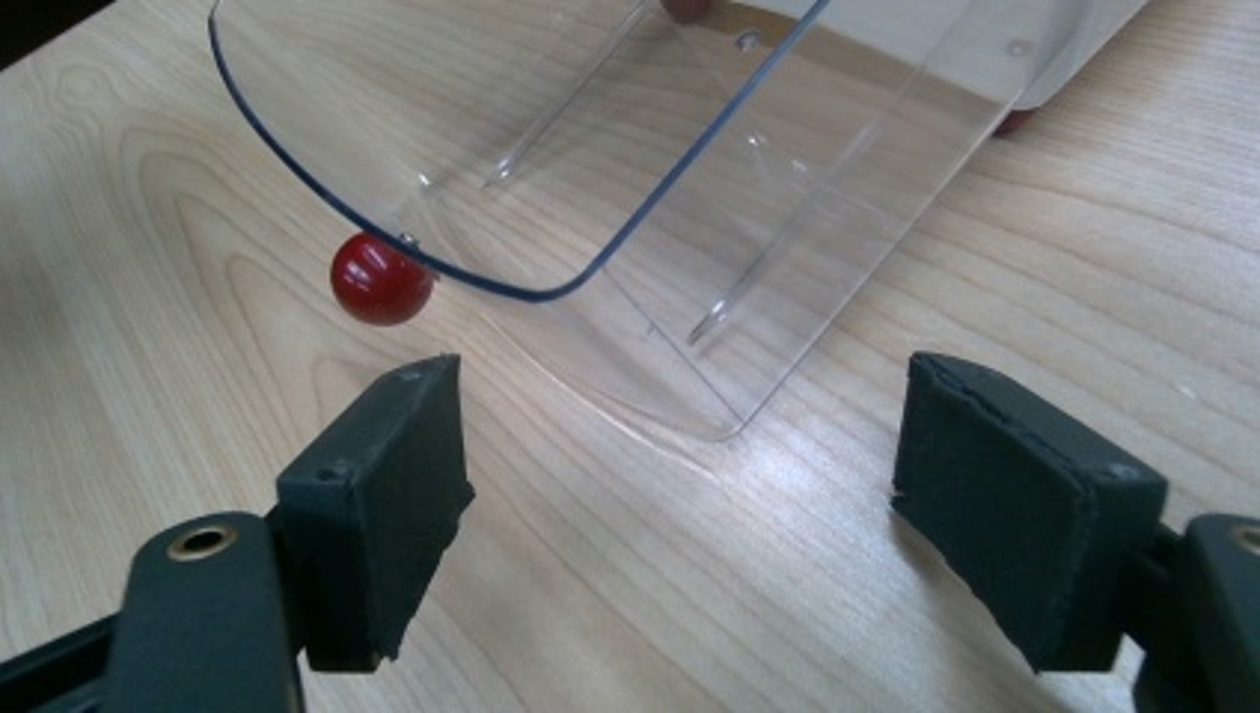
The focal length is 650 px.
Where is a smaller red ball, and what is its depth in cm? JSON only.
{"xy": [381, 283], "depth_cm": 10.9}
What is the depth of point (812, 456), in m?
0.110
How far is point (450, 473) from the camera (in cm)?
8.8
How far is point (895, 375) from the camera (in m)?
0.114
